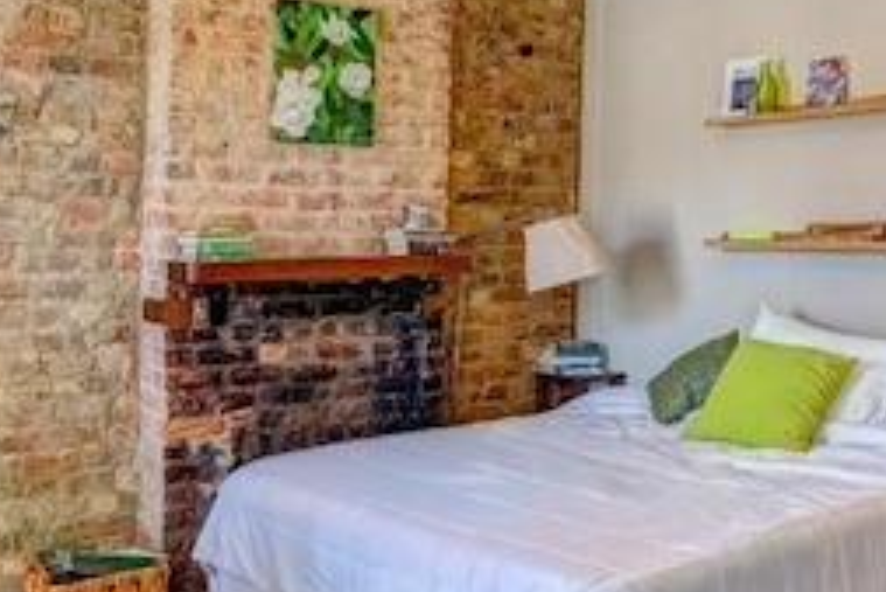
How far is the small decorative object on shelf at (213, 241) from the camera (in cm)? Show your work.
Edge pixels: (177, 245), (258, 240)
Real size ≈ 26.5 cm
Size in pixels = √((258 − 177)² + (245 − 240)²) = 81 px
Focal length ≈ 1150 px
Depth = focal length × real size ÷ size in pixels = 1150 × 26.5 ÷ 81 = 376.2 cm
